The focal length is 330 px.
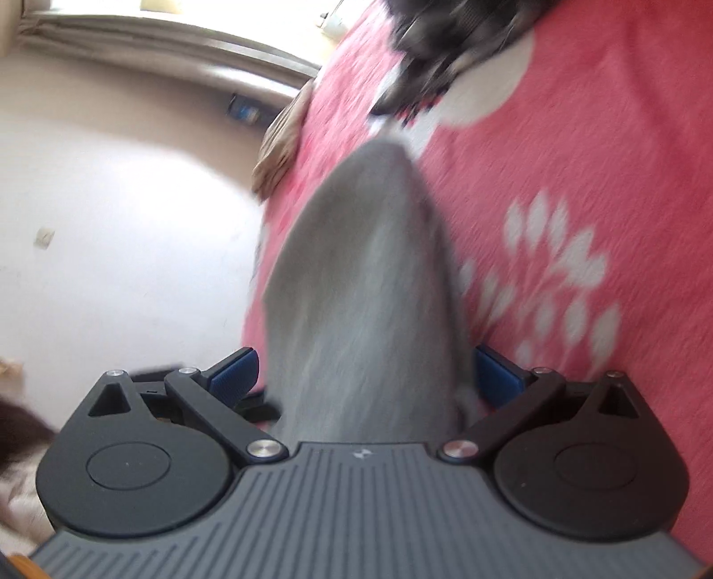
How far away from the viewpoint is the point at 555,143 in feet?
0.418

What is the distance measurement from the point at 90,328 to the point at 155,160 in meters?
0.825

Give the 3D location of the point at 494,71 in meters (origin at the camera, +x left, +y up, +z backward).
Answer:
(-0.086, 0.134, -0.176)

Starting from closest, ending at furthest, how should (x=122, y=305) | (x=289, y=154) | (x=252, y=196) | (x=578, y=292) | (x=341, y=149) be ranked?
(x=578, y=292), (x=341, y=149), (x=289, y=154), (x=122, y=305), (x=252, y=196)

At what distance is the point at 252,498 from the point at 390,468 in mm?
25

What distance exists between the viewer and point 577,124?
117 mm

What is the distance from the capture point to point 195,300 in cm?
125.7

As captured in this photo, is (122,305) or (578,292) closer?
(578,292)

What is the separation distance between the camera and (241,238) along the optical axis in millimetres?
1433

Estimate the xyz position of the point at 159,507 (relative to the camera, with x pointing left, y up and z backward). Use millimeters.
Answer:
(33, -37, -36)

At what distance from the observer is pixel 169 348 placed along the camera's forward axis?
1.153 metres

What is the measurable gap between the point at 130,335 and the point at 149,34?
1.520 m

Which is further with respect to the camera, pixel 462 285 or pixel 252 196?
pixel 252 196

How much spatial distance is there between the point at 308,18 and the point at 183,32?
0.757 meters

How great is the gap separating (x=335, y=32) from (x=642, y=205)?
2.117 metres

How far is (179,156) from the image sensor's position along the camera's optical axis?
1356mm

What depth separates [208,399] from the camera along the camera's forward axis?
0.240 ft

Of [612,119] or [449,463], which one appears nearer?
[449,463]

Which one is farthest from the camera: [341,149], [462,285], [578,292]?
[341,149]

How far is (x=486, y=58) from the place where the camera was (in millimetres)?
185

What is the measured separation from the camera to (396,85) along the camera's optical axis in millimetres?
275

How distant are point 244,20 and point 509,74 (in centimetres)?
182.3

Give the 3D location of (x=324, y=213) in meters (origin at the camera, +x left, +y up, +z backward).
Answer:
(0.019, 0.031, -0.160)
